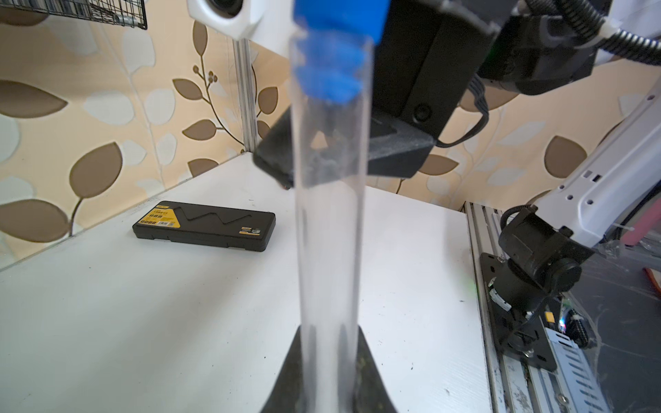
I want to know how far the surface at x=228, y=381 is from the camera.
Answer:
Around 26.6 cm
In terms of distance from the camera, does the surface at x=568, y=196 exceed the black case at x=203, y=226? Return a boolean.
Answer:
False
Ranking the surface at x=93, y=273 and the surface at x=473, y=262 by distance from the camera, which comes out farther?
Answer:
The surface at x=473, y=262
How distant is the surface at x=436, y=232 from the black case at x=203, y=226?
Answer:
Around 48.7 cm
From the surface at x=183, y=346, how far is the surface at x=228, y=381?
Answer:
Around 7.7 cm
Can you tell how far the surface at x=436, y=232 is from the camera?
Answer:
Around 52.3 cm
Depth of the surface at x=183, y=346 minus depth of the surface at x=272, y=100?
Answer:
Around -46.9 cm
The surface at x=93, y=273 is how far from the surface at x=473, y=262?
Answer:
Around 67.2 cm
